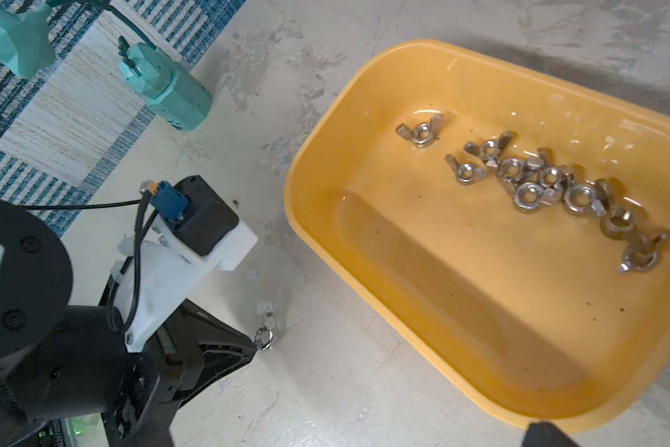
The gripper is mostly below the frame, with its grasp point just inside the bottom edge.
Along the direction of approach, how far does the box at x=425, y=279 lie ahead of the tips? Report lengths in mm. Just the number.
177
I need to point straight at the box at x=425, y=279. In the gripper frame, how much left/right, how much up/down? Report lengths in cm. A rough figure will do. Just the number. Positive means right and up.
(+6, -7)
